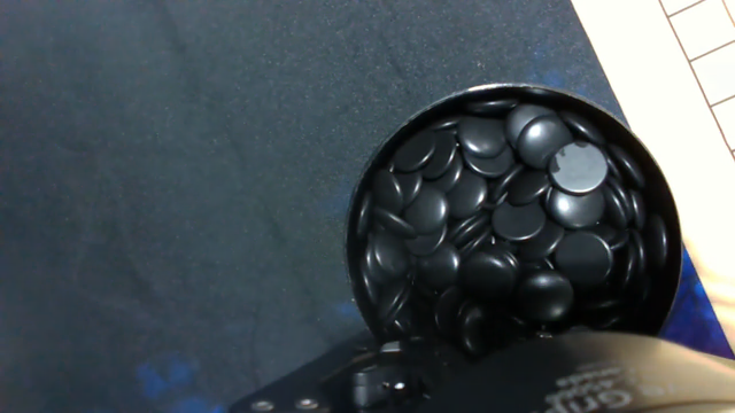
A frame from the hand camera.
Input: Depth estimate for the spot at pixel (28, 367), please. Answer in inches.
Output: ~11.5 inches
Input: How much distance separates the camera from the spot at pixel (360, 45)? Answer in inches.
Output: ~10.1 inches
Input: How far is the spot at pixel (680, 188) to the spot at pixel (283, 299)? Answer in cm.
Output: ~19.9 centimetres
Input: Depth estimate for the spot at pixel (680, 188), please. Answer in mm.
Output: ~241 millimetres
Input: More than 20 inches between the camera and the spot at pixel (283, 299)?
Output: no
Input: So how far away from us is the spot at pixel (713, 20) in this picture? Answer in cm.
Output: ~23.5 centimetres
